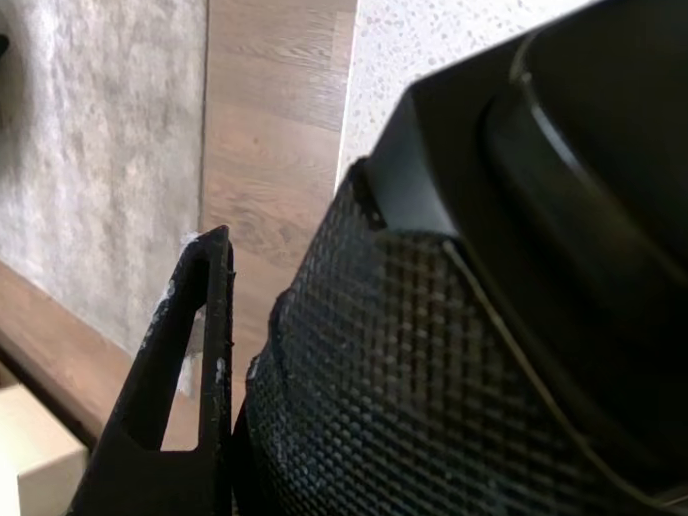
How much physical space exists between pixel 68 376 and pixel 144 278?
3.104 feet

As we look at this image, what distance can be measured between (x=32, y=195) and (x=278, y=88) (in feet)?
5.171

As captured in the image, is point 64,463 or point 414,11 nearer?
point 414,11

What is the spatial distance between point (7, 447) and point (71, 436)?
0.874 ft

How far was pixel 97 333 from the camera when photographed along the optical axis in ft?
8.260

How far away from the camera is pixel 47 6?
7.227 ft

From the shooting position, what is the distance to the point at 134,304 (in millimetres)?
2276

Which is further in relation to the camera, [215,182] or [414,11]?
[215,182]

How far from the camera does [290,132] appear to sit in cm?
160.1

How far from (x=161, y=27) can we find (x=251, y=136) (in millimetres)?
467

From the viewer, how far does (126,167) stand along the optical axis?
6.937 feet

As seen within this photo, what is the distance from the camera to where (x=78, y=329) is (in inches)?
103.37

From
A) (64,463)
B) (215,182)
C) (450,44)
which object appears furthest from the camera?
(64,463)

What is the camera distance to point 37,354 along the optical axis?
9.790ft

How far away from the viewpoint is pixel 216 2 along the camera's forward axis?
1.660 metres

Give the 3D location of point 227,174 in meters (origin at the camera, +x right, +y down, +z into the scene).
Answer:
(-0.329, -0.235, 1.792)

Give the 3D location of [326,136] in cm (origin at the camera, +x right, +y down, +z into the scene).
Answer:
(-4.5, -28.2, 151.8)

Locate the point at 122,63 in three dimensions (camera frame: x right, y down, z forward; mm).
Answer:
(-705, -622, 1990)

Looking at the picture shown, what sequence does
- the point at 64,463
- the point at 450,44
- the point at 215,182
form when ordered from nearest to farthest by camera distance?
the point at 450,44
the point at 215,182
the point at 64,463

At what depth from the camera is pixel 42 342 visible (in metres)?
2.890

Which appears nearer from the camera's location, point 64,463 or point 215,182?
point 215,182

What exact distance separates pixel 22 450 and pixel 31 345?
0.657 meters

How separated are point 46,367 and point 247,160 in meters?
1.871
